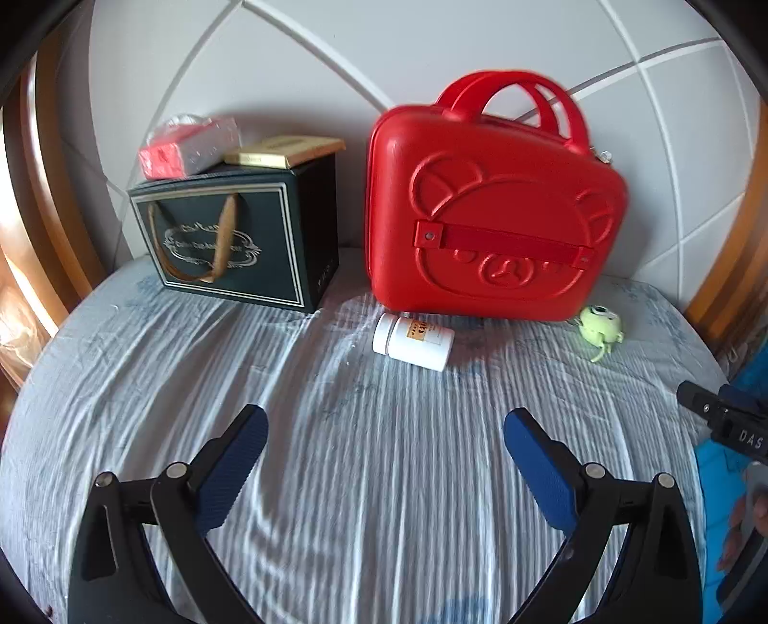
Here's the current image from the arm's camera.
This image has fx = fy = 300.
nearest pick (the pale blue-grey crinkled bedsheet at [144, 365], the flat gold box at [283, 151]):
flat gold box
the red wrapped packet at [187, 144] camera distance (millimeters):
213
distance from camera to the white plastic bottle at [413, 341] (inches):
12
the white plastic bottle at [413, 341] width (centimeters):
5
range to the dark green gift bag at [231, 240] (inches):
11
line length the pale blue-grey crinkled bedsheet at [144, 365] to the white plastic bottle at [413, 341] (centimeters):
34
